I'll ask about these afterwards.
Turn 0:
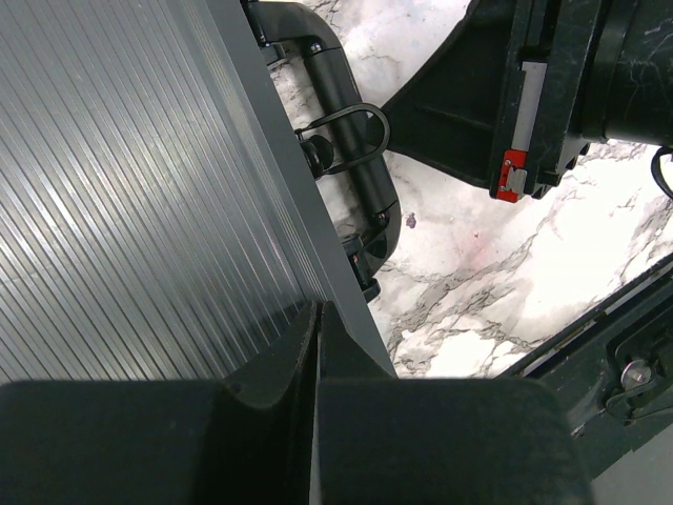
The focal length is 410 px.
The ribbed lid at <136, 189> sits 126 mm from the camera.
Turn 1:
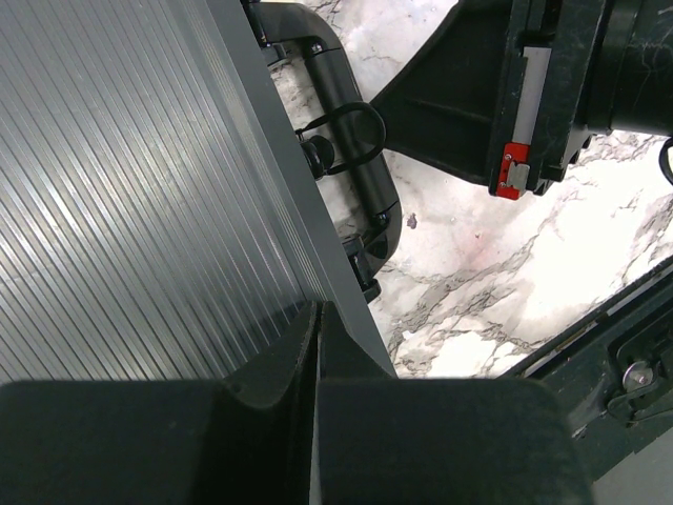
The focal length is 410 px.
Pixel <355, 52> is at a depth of 233 mm.
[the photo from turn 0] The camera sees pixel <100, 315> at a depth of 131 mm.
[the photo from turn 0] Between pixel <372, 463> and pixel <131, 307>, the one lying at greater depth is pixel <131, 307>.
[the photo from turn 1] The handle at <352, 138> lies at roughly 218 mm from the camera.
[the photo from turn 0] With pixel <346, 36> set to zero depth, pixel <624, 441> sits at 124 mm.
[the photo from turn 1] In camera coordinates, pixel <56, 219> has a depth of 121 mm.
